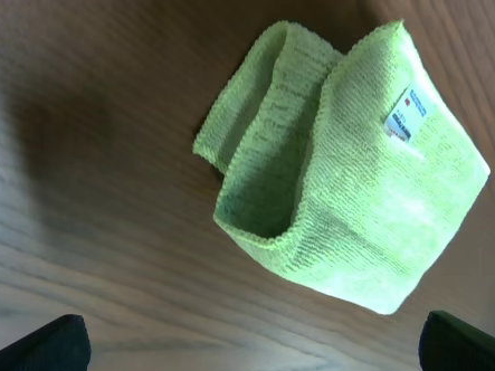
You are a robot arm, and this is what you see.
[request] need width of the green cloth at (345, 201)
Use inches. No need to be exact. Return JSON.
[reply] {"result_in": 5}
